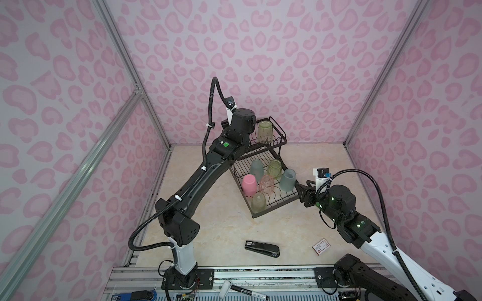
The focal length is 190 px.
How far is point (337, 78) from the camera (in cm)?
94.2
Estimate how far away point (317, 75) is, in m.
0.928
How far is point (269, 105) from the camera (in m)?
1.056
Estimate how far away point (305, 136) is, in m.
1.225
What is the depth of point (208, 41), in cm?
81.9
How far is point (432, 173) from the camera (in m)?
0.709
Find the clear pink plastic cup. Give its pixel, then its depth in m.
(266, 182), 0.970 m
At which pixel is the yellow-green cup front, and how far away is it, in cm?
(258, 200), 85.3 cm
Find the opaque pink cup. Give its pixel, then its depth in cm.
(248, 181), 89.5 cm
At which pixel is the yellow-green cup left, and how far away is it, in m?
(265, 128), 0.912 m
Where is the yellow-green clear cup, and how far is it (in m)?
(274, 168), 0.968 m
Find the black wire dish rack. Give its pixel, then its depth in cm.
(267, 182), 96.7 cm
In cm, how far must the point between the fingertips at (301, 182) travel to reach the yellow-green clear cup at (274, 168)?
23.5
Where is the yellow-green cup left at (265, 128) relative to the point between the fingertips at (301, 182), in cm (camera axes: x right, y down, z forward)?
-12.7, -24.6, 16.1
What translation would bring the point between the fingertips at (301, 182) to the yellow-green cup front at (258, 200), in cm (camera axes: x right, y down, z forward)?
-16.3, 9.2, 10.2
